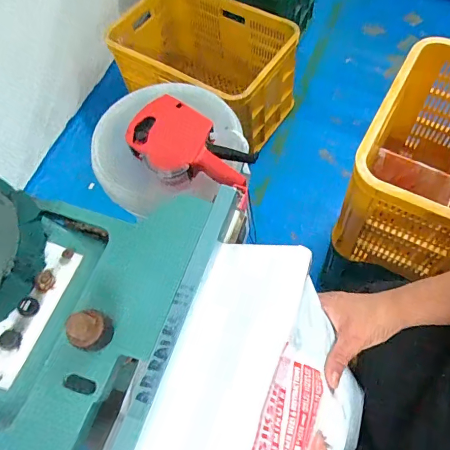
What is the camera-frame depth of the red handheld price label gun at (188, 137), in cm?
64.6
